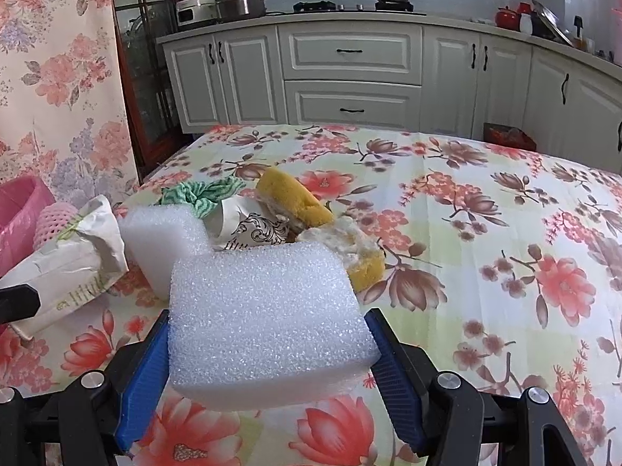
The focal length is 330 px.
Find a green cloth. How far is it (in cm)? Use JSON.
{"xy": [203, 197], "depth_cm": 25.8}
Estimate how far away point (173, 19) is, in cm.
193.7
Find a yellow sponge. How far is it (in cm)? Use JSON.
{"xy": [282, 189], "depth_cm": 26.8}
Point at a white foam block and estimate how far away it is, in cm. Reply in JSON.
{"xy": [268, 328], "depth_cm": 10.2}
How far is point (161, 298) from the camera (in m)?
0.267
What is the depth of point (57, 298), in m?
0.155
